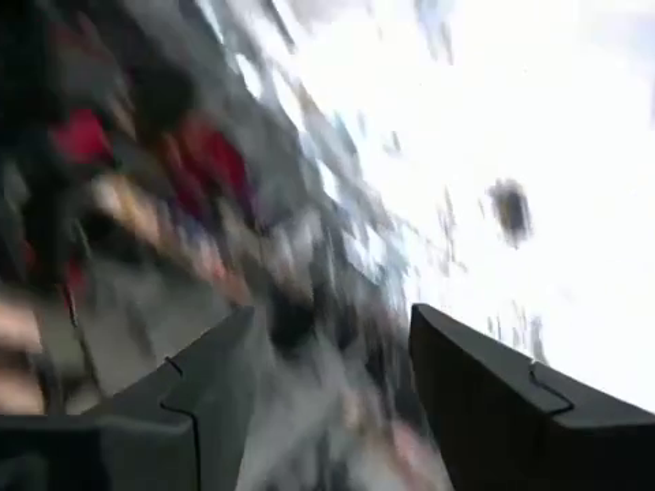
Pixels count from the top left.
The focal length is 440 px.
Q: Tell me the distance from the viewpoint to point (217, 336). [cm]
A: 8.3 centimetres
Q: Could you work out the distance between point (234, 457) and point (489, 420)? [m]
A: 0.045 metres
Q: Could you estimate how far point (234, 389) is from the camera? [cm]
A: 7.8 centimetres
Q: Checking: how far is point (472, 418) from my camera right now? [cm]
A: 7.8 centimetres
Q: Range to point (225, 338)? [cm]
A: 8.3 centimetres
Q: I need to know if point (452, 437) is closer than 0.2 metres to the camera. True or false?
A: true
